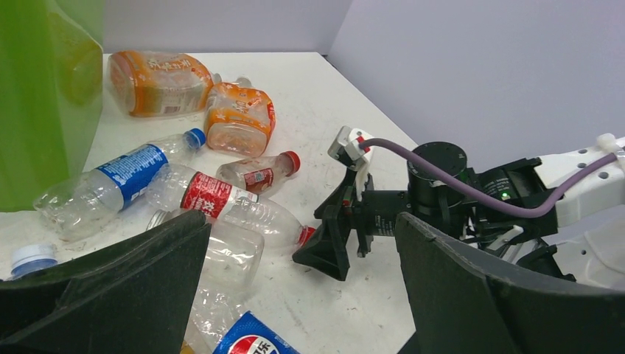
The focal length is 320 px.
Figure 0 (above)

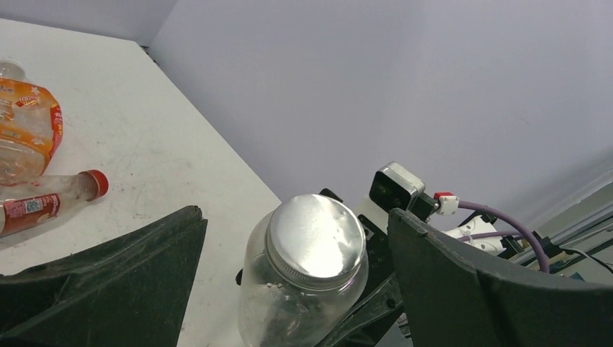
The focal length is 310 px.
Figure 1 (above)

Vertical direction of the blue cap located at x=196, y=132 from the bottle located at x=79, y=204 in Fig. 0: up
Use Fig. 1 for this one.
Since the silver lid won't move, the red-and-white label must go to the right in the image to meet it.
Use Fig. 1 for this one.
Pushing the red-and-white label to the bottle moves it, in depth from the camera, closer
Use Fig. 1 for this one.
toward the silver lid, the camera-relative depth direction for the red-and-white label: closer
